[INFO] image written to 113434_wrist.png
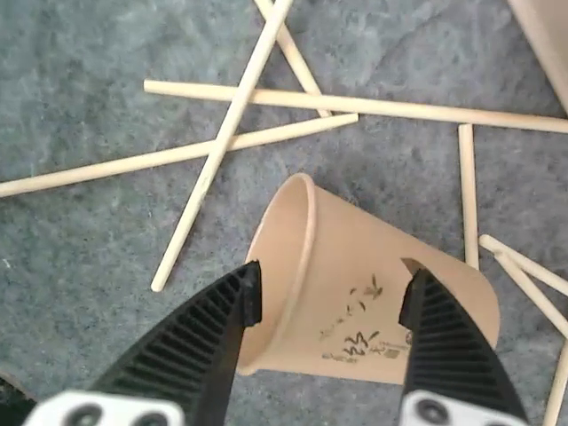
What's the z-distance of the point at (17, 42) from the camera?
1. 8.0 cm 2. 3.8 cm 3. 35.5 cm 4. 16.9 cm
4
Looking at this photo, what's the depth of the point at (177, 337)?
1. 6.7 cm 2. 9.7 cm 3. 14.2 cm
2
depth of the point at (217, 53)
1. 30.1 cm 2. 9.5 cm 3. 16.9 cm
3
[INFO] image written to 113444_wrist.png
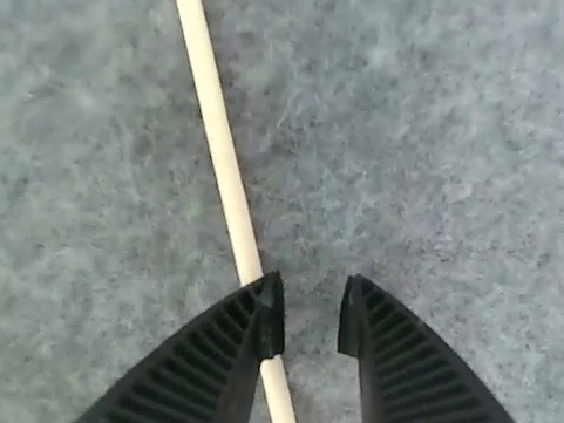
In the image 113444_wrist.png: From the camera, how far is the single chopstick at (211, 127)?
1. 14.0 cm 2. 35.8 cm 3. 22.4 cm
1
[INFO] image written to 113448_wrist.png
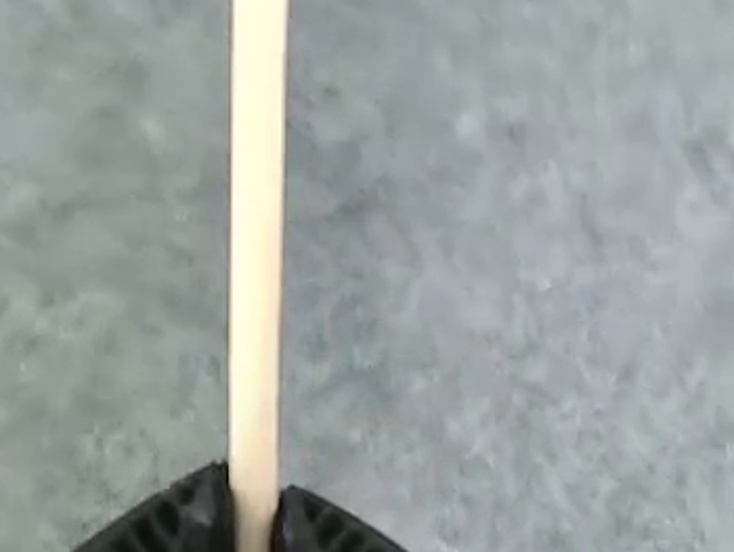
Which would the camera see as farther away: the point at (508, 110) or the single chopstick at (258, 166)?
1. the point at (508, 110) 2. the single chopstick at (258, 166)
1
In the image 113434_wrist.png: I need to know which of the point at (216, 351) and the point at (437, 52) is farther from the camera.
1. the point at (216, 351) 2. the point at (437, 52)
2
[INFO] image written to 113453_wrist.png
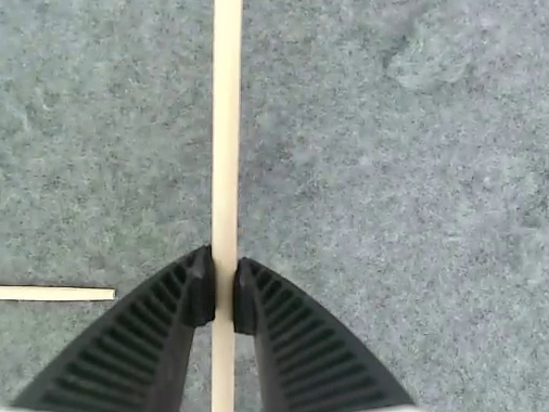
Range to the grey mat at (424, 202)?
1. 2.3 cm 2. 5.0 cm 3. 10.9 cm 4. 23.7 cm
4
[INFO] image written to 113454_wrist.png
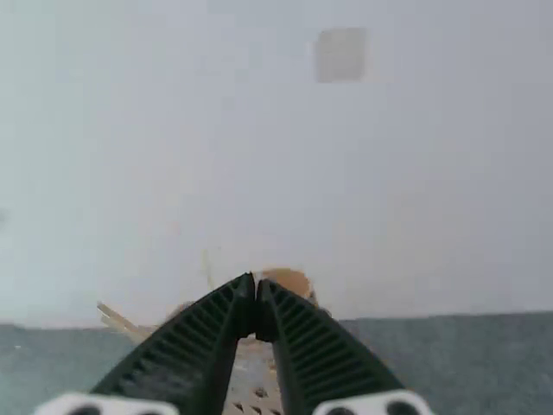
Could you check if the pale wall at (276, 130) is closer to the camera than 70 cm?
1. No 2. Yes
2
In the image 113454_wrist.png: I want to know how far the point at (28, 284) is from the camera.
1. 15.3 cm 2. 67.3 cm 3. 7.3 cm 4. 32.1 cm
2
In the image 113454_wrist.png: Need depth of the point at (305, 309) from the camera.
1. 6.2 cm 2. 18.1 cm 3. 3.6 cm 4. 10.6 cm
4
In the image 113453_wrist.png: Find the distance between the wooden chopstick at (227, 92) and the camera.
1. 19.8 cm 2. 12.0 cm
2
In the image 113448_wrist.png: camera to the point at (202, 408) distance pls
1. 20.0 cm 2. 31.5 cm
1
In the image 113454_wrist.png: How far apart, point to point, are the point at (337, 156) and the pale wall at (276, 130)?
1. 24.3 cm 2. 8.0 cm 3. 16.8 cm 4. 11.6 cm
2
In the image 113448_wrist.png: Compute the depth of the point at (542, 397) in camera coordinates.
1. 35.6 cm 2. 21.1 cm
2
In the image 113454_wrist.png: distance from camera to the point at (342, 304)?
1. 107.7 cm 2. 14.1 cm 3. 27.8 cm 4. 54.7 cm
4
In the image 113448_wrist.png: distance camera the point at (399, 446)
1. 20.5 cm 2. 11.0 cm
1
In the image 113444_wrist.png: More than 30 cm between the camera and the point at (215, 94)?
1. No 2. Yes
1
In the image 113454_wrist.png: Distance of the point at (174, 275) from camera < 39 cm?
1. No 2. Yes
1
